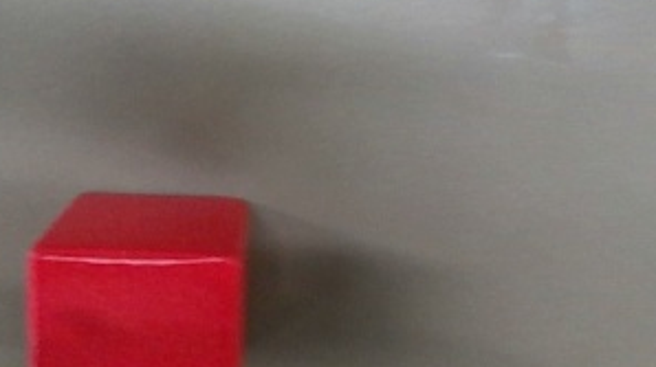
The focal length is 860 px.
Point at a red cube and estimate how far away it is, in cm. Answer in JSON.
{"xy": [139, 315], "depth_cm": 18.1}
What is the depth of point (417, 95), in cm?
23.8
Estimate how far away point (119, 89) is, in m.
0.24
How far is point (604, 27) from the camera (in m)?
0.24
